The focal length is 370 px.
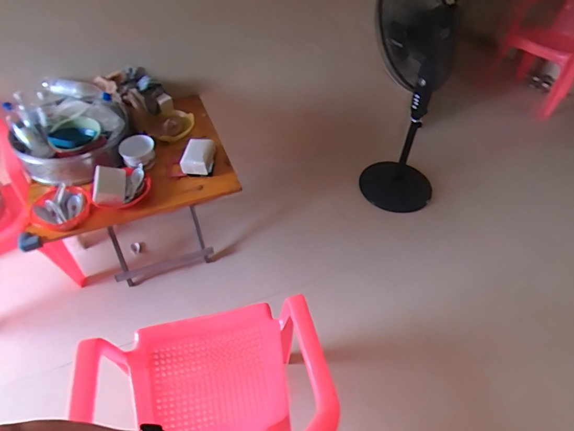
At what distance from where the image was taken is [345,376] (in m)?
1.465

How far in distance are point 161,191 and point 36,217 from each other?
0.373m

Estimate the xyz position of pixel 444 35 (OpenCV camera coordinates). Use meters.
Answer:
(0.623, -0.714, 1.481)

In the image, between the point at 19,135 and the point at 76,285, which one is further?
the point at 76,285

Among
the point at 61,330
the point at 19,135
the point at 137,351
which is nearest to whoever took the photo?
the point at 137,351

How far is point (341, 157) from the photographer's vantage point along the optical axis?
222.8 centimetres

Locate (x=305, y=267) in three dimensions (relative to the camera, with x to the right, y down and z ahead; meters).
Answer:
(0.085, 0.242, 1.755)

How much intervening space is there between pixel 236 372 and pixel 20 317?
109.5cm

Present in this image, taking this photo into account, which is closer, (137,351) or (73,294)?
(137,351)

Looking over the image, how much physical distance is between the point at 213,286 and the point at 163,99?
85.1cm

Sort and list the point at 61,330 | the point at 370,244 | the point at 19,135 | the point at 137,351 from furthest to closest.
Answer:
the point at 370,244
the point at 61,330
the point at 19,135
the point at 137,351

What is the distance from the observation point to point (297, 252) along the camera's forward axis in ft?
5.902

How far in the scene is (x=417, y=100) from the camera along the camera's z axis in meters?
1.717

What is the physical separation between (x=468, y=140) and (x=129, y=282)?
1896 mm

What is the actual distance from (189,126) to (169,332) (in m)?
0.820

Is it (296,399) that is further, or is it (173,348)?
(296,399)

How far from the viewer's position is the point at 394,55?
157.3 cm

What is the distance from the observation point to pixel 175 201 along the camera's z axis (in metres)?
1.270

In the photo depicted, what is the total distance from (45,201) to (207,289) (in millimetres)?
767

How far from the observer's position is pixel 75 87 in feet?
4.579

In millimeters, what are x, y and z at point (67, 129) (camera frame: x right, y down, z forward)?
(-786, -308, 1336)

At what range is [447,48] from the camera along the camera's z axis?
1.523 meters

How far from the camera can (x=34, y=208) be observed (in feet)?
3.724
